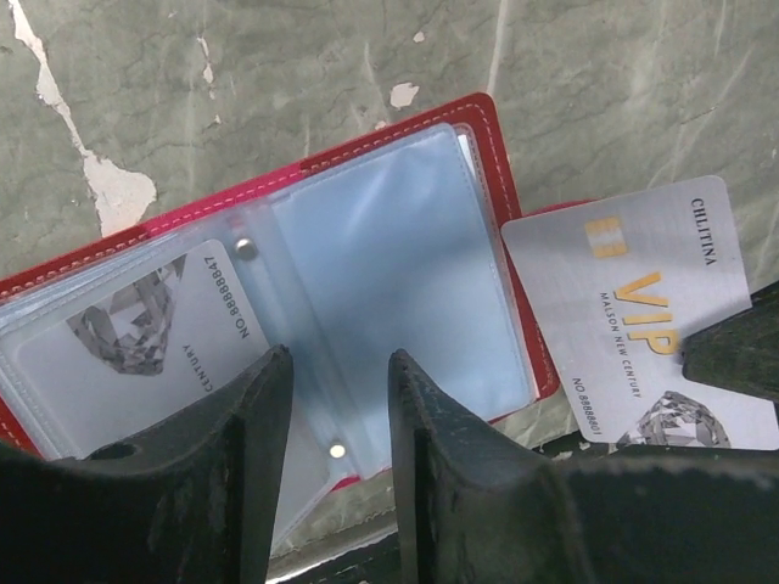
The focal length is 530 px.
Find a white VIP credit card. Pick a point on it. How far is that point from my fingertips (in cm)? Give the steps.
Where the fingertips would meet: at (338, 357), depth ≈ 14.9 cm
White VIP credit card: at (628, 260), depth ≈ 13.5 cm
Forward = object depth − fingertip depth = 13.5 − 14.9 = -1.4 cm
Right of the fingertips ≈ 7.6 cm
Down from the fingertips ≈ -2.6 cm
Straight-line distance = √(forward² + right² + down²) = √((-1.4)² + 7.6² + (-2.6)²) = 8.2 cm
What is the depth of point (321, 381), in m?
0.155
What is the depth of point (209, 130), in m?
0.135
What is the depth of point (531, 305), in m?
0.161
